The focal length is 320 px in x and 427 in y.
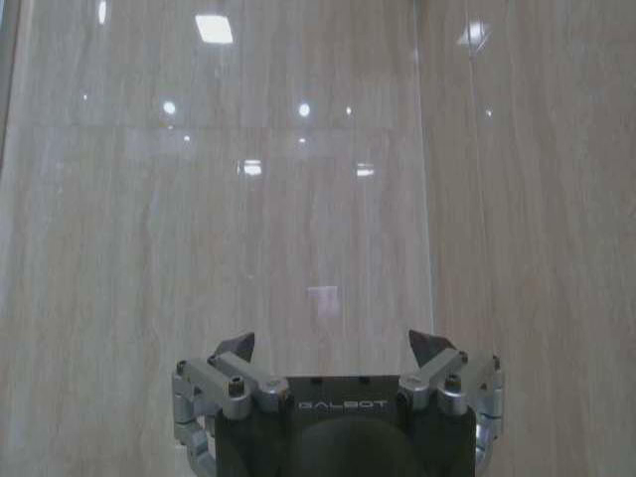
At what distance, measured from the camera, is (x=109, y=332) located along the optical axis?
745 millimetres

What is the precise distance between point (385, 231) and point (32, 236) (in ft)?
2.82

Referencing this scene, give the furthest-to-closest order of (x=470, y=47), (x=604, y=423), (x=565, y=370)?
(x=470, y=47), (x=565, y=370), (x=604, y=423)

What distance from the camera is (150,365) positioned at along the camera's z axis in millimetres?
741

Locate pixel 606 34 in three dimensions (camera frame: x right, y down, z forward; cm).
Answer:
(31.5, -17.3, 35.1)

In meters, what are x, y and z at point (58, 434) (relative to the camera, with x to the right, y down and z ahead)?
(-0.583, 0.319, 0.708)

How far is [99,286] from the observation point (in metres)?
0.76

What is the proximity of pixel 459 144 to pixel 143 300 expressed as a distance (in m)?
0.76

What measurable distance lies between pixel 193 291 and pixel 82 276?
0.860 feet

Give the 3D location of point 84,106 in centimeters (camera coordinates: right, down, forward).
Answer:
(-59.9, -26.1, 81.1)

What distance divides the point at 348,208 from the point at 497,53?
401mm

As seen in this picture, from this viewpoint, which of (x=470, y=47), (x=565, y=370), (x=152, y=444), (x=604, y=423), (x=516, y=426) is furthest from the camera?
(x=152, y=444)

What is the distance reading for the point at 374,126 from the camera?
2.800 feet

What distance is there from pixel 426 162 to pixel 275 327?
49.8cm

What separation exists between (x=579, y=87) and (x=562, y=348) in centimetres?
24.5

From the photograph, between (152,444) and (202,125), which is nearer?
(152,444)

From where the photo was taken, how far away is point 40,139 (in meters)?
0.80

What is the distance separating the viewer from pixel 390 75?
0.88m

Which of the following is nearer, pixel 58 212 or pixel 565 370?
pixel 565 370

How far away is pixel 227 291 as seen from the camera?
774 millimetres

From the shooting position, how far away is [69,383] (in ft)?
2.38

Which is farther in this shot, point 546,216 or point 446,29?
point 446,29

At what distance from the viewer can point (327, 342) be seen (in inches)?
30.38
